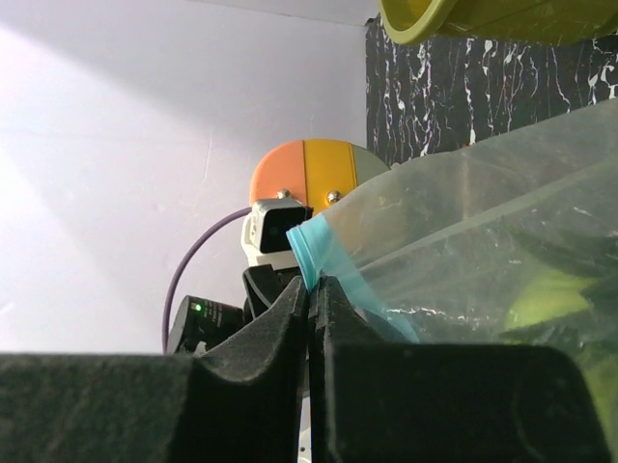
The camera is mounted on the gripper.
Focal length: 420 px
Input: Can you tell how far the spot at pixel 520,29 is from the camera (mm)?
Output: The spot at pixel 520,29 sits about 295 millimeters away.
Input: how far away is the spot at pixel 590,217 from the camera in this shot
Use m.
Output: Roughly 0.23 meters.
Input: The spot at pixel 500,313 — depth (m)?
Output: Roughly 0.21 meters from the viewpoint.
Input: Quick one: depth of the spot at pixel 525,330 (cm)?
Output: It's roughly 22 centimeters from the lens.
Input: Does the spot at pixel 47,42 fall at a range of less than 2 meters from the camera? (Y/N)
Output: Y.
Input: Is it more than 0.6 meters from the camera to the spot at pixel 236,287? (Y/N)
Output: Y.
